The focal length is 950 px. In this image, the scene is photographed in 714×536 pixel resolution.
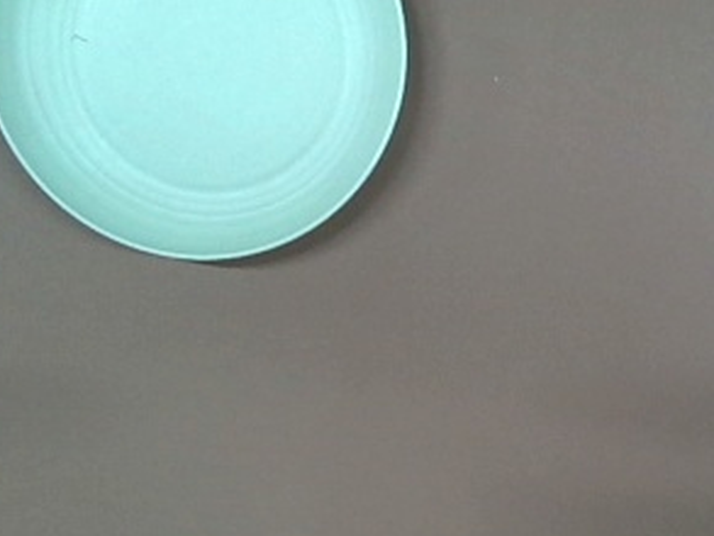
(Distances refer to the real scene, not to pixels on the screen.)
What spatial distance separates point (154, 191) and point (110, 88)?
0.06 m

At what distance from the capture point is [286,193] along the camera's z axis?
0.55 meters

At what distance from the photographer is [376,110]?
53.7cm

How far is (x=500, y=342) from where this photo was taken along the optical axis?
0.56m

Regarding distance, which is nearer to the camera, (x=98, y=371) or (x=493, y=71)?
(x=493, y=71)

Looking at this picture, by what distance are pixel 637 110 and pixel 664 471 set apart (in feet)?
0.72

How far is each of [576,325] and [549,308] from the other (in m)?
0.02

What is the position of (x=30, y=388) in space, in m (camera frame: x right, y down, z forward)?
(-0.190, 0.072, 0.593)

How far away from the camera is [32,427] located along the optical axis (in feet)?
1.96

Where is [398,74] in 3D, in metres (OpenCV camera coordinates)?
(0.024, -0.107, 0.529)

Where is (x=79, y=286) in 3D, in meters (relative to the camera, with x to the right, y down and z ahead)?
(-0.158, 0.011, 0.582)

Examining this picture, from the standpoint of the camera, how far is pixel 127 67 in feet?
1.83

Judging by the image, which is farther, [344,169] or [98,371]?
[98,371]

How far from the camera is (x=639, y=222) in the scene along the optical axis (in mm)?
537

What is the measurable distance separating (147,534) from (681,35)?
436 millimetres

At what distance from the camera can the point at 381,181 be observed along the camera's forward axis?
552mm

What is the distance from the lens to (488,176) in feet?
1.78

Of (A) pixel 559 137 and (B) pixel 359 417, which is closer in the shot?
(A) pixel 559 137

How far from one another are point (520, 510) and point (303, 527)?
0.13 meters

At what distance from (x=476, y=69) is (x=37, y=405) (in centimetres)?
32.6

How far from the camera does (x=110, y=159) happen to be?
1.847ft
